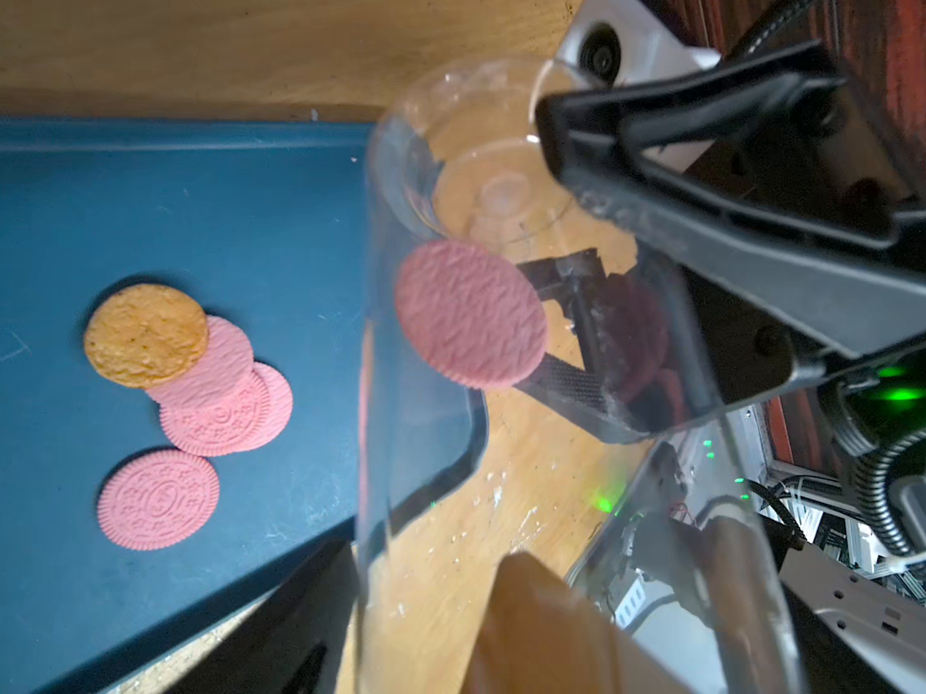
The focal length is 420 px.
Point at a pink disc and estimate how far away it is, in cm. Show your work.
Position in the image: (159, 498)
Opposite edges: (137, 458), (178, 541)
Span in pixels = sqrt((178 - 137)^2 + (541 - 458)^2) = 93 px
Real span: about 4.3 cm
Depth = focal length * real span / span in pixels = 420 * 4.3 / 93 = 19.4 cm
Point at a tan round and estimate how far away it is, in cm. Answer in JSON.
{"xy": [146, 328], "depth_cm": 18.6}
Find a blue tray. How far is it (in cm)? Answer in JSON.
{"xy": [59, 208], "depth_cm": 17.1}
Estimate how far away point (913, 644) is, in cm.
27.3
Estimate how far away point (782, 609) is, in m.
0.072
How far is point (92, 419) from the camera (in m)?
0.181
